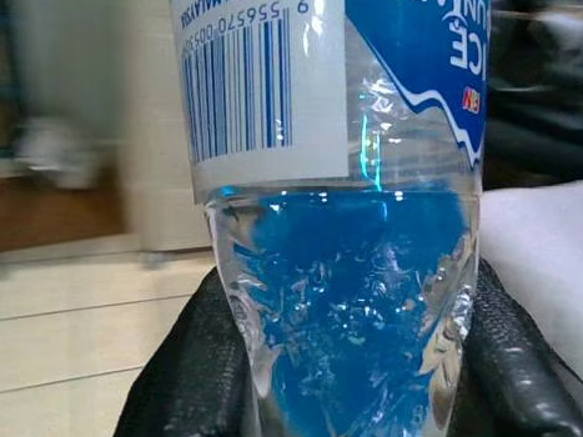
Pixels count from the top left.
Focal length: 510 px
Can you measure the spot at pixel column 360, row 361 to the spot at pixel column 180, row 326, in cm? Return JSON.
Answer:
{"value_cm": 2.5}
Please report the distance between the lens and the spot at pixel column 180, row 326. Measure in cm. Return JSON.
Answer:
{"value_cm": 7.0}
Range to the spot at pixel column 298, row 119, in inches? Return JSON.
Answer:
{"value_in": 2.4}
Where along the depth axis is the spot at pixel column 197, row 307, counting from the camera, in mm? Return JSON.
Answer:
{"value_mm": 73}
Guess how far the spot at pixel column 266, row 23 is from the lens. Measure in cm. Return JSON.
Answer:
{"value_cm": 6.1}
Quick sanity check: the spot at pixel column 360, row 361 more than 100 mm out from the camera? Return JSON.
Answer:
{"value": false}
